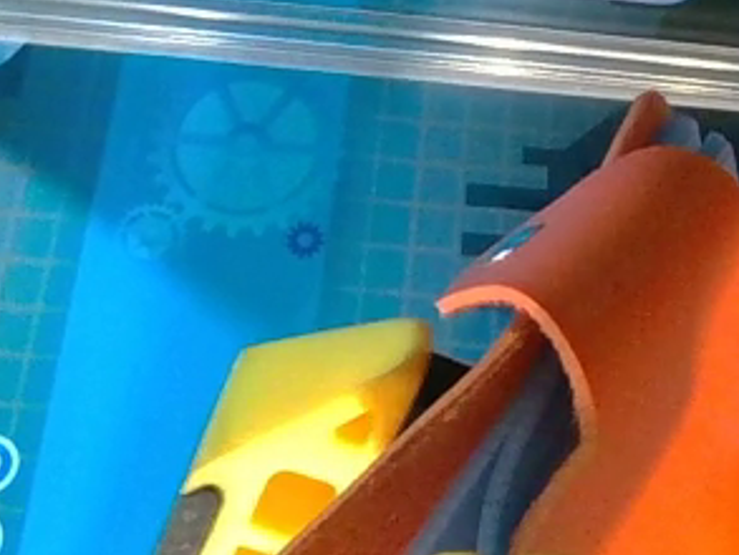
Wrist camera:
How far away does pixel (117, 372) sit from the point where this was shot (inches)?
I'd say 30.6 inches.
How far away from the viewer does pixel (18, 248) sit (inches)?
Around 31.8 inches.
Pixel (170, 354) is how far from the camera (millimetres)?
Around 779 millimetres.
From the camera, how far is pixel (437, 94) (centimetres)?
Maybe 83.0 centimetres.
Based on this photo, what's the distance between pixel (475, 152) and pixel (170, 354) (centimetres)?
About 29.0 centimetres.
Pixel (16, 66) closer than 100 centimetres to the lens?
Yes
